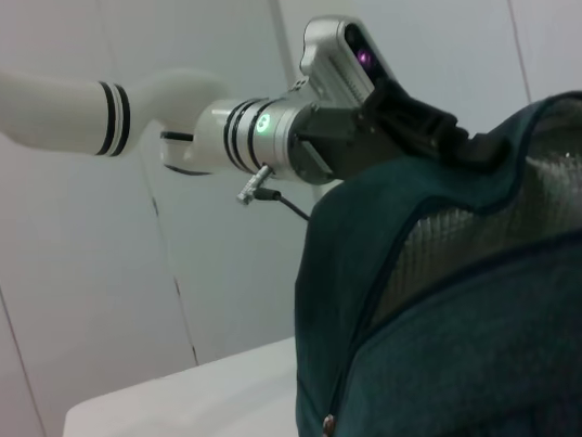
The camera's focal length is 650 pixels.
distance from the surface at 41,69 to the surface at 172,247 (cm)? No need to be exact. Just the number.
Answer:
45
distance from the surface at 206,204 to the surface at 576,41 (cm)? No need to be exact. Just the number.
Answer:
97
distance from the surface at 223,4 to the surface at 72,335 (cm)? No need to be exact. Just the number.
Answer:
77
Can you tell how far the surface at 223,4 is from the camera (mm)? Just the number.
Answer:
1321
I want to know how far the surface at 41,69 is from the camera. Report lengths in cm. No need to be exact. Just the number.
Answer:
130
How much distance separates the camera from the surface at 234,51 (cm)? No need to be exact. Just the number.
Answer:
134
